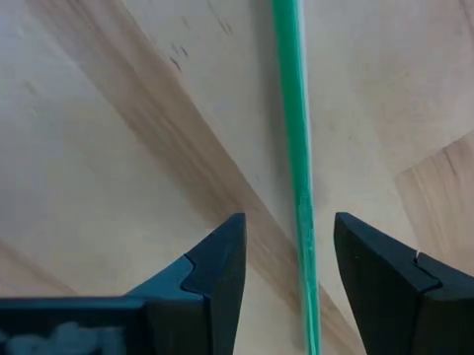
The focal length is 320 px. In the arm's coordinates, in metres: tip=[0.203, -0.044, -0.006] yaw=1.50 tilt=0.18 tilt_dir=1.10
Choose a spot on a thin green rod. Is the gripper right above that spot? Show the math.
Thin green rod: pixel (296, 169)
Spot straight below the gripper: (292, 216)
Offset right in the picture ~ 0.001 m
Offset up in the picture ~ 0.018 m
Picture right, in the arm's axes = (cos(yaw), sin(yaw)) = (cos(1.50), sin(1.50)) = (0.071, 0.997)
Picture up, in the arm's axes = (-sin(yaw), cos(yaw)) = (-0.997, 0.071)
Move = offset right * picture right + offset up * picture up = 0.001 * (0.071, 0.997) + 0.018 * (-0.997, 0.071) = (-0.018, 0.002) m
New position = tip + move = (0.203, -0.044) + (-0.018, 0.002) = (0.185, -0.042) m
Length of the move = sqrt((-0.018)**2 + 0.002**2) = 0.018 m
Lined up (within 0.02 m)? 0.018 < 0.02, so yes
